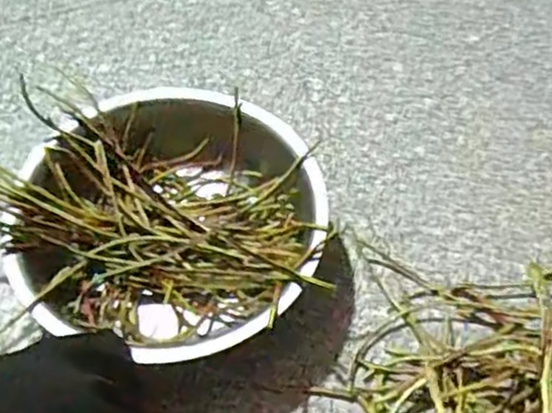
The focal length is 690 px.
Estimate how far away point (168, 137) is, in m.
0.733
